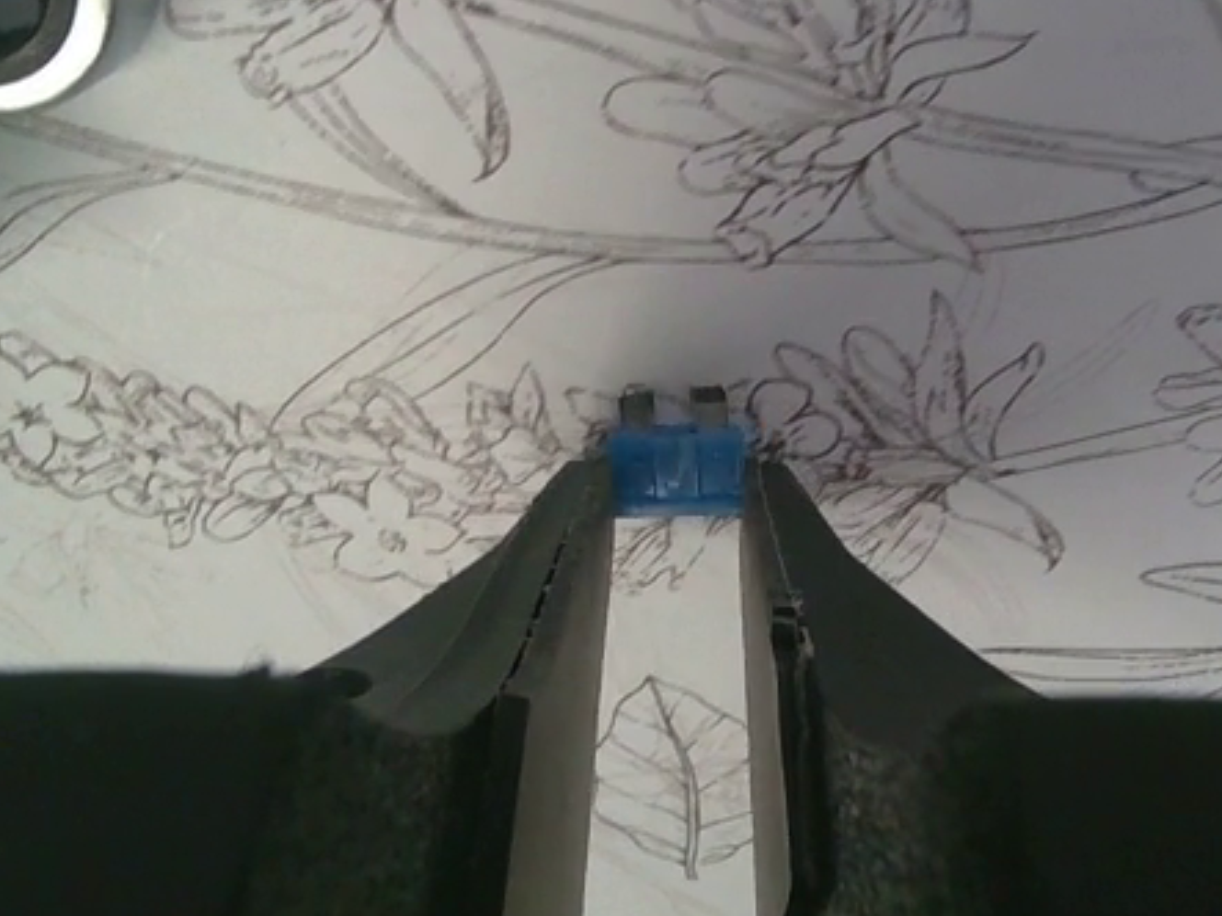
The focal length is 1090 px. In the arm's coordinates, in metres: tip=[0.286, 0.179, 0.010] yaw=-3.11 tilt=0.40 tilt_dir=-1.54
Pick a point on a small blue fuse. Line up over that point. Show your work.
Small blue fuse: at (668, 467)
Where the gripper would land: (646, 487)
Error right in the picture ≈ 0.003 m
Error up in the picture ≈ 0.005 m
Picture right, in the arm's axes = (cos(yaw), sin(yaw)) = (cos(-3.11), sin(-3.11)) = (-1.000, -0.032)
Picture up, in the arm's axes = (-sin(yaw), cos(yaw)) = (0.032, -1.000)
Move = error right × picture right + error up × picture up = 0.003 × (-1.000, -0.032) + 0.005 × (0.032, -1.000) = (-0.003, -0.005) m
Target = tip + move = (0.286, 0.179) + (-0.003, -0.005) = (0.283, 0.174) m
Length of the move = √((-0.003)² + (-0.005)²) = 0.006 m
Lined up before moving (within 0.02 m)? 0.006 < 0.02, so yes
